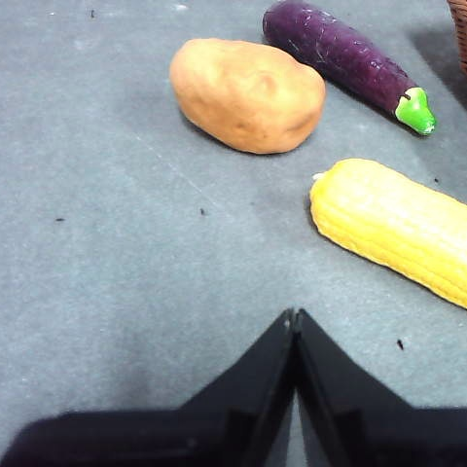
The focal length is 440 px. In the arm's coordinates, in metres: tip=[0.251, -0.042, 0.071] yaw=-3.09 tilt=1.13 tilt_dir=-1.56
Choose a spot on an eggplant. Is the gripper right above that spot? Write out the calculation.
Eggplant: at (320, 41)
Where the gripper would land: (282, 410)
Offset right in the picture: about 0.020 m
Offset up in the picture: about 0.260 m
Picture right, in the arm's axes = (cos(yaw), sin(yaw)) = (cos(-3.09), sin(-3.09)) = (-0.999, -0.052)
Picture up, in the arm's axes = (-sin(yaw), cos(yaw)) = (0.052, -0.999)
Move = offset right * picture right + offset up * picture up = 0.020 * (-0.999, -0.052) + 0.260 * (0.052, -0.999) = (-0.006, -0.261) m
Goal = tip + move = (0.251, -0.042) + (-0.006, -0.261) = (0.245, -0.303) m
Length of the move = sqrt((-0.006)^2 + (-0.261)^2) = 0.261 m
Lined up (within 0.02 m)? 0.261 >= 0.02, so no
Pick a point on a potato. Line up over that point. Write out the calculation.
Potato: at (244, 91)
Where the gripper would land: (282, 410)
Offset right in the picture: about -0.027 m
Offset up in the picture: about 0.152 m
Picture right, in the arm's axes = (cos(yaw), sin(yaw)) = (cos(-3.09), sin(-3.09)) = (-0.999, -0.052)
Picture up, in the arm's axes = (-sin(yaw), cos(yaw)) = (0.052, -0.999)
Move = offset right * picture right + offset up * picture up = -0.027 * (-0.999, -0.052) + 0.152 * (0.052, -0.999) = (0.035, -0.150) m
Goal = tip + move = (0.251, -0.042) + (0.035, -0.150) = (0.286, -0.192) m
Length of the move = sqrt(0.035^2 + (-0.150)^2) = 0.154 m
Lined up before the move (within 0.02 m)? 0.154 >= 0.02, so no
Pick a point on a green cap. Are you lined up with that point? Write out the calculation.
Green cap: at (413, 112)
Where the gripper would land: (282, 410)
Offset right in the picture: about 0.084 m
Offset up in the picture: about 0.196 m
Picture right, in the arm's axes = (cos(yaw), sin(yaw)) = (cos(-3.09), sin(-3.09)) = (-0.999, -0.052)
Picture up, in the arm's axes = (-sin(yaw), cos(yaw)) = (0.052, -0.999)
Move = offset right * picture right + offset up * picture up = 0.084 * (-0.999, -0.052) + 0.196 * (0.052, -0.999) = (-0.074, -0.200) m
Goal = tip + move = (0.251, -0.042) + (-0.074, -0.200) = (0.177, -0.242) m
Length of the move = sqrt((-0.074)^2 + (-0.200)^2) = 0.213 m
Lined up (within 0.02 m)? 0.213 >= 0.02, so no
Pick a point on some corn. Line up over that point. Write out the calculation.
Corn: at (409, 228)
Where the gripper would land: (282, 410)
Offset right in the picture: about 0.055 m
Offset up in the picture: about 0.069 m
Picture right, in the arm's axes = (cos(yaw), sin(yaw)) = (cos(-3.09), sin(-3.09)) = (-0.999, -0.052)
Picture up, in the arm's axes = (-sin(yaw), cos(yaw)) = (0.052, -0.999)
Move = offset right * picture right + offset up * picture up = 0.055 * (-0.999, -0.052) + 0.069 * (0.052, -0.999) = (-0.051, -0.072) m
Goal = tip + move = (0.251, -0.042) + (-0.051, -0.072) = (0.200, -0.114) m
Length of the move = sqrt((-0.051)^2 + (-0.072)^2) = 0.088 m
Lined up before the move (within 0.02 m)? 0.088 >= 0.02, so no
